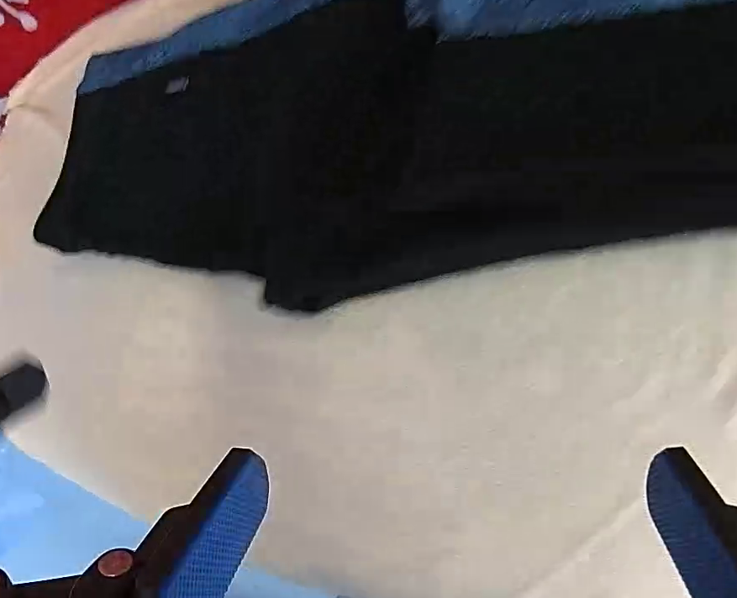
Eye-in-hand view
Estimate how far from the lens the cloth @ x=552, y=413 is.
A: 0.222 m
B: 0.412 m
A

From where the camera is, is the spot at x=514, y=375 the more distant one compared to the spot at x=210, y=153?
A: Yes
B: No
B

Which lies at the greater depth: the spot at x=426, y=23 or the spot at x=192, y=350?
A: the spot at x=192, y=350
B: the spot at x=426, y=23
A

Find the real distance, not the image one, between the cloth @ x=552, y=413 and the spot at x=514, y=375.
0.025 m

Find out if the spot at x=264, y=268 is farther than 0.6 m from the camera
A: No
B: Yes
A

Let me know the depth of the spot at x=303, y=265.
A: 0.562 m
B: 0.067 m
C: 0.137 m
D: 0.277 m
D

